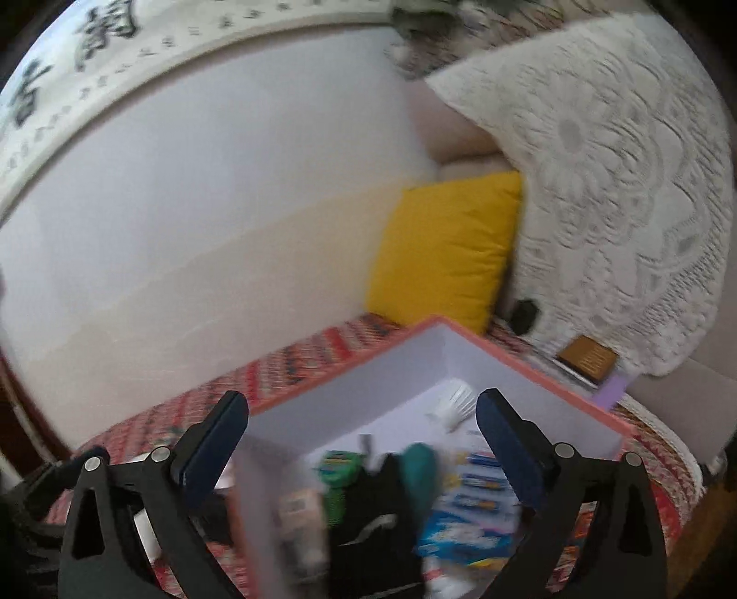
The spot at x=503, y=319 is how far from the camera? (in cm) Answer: Close to 56.6 centimeters.
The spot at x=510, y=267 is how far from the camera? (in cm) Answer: Close to 53.8 centimeters.
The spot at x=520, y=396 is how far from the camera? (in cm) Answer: Close to 30.7 centimeters.
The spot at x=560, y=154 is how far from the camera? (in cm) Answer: Close to 30.8 centimeters.
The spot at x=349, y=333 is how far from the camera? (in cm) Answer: Close to 71.3 centimeters.
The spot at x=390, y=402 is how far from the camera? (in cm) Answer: Close to 41.6 centimeters.
